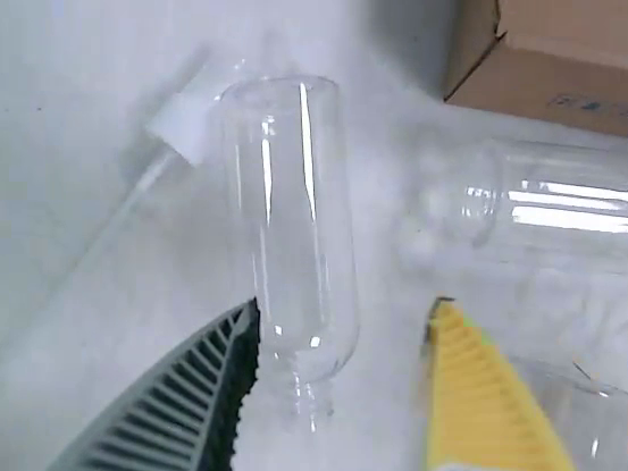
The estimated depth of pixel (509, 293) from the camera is 8 in.
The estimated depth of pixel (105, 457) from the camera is 3 in.
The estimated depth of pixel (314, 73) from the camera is 8 in.
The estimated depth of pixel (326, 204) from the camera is 8 in.
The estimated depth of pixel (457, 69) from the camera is 8 in.
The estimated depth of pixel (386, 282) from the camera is 8 in.
